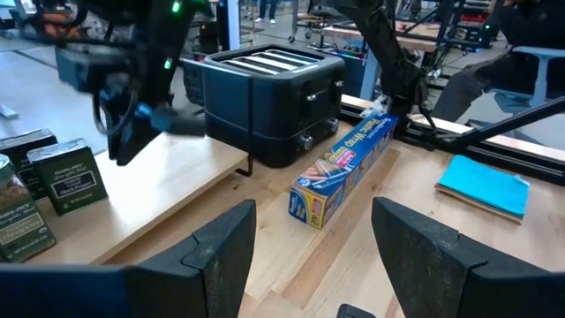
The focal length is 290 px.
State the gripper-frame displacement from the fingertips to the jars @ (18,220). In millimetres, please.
About 269mm to the left, 92mm down and 141mm forward.
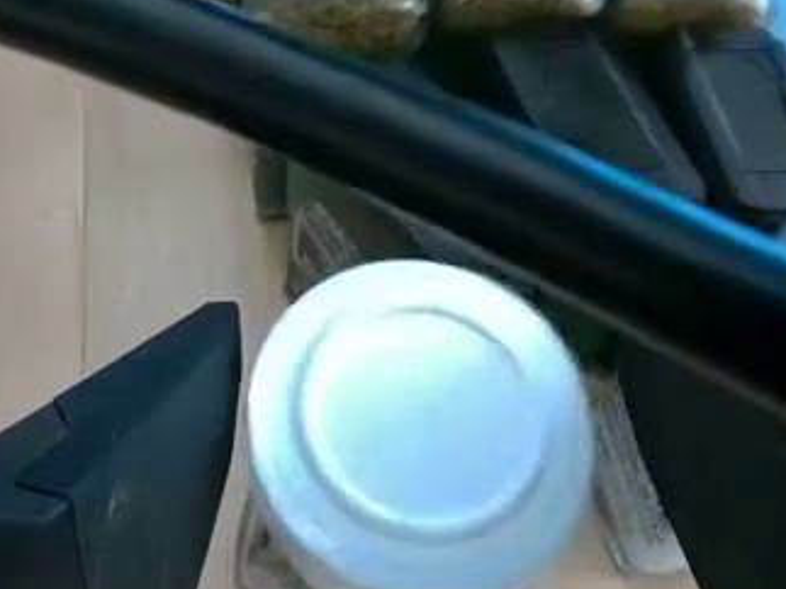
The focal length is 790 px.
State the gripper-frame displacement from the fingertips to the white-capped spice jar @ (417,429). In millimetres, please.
About 3mm to the left, 1mm down and 19mm back.
